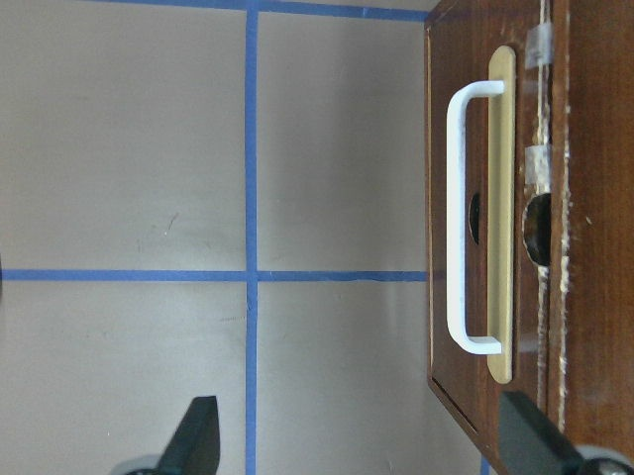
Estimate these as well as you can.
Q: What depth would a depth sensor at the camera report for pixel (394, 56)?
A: About 42.1 cm.
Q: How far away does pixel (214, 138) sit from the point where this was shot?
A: About 41.1 cm.
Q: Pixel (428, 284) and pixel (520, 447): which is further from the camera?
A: Pixel (428, 284).
